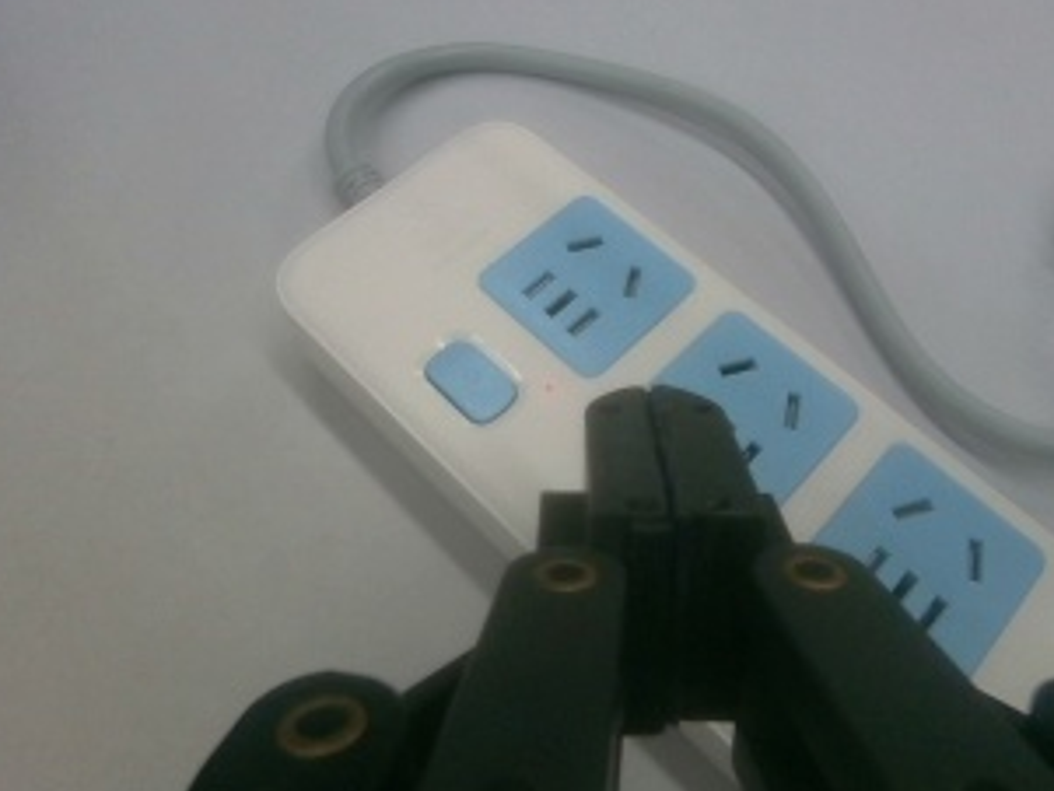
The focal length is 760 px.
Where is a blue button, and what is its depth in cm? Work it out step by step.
Location: (470, 383)
Edge pixels: (438, 351), (506, 411)
Size in pixels = sqrt((506 - 438)^2 + (411 - 351)^2) = 91 px
True size: about 1.9 cm
Distance from the camera = focal length * true size / size in pixels = 760 * 1.9 / 91 = 15.9 cm
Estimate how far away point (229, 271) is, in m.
0.189
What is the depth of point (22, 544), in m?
0.158
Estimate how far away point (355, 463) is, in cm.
16.9
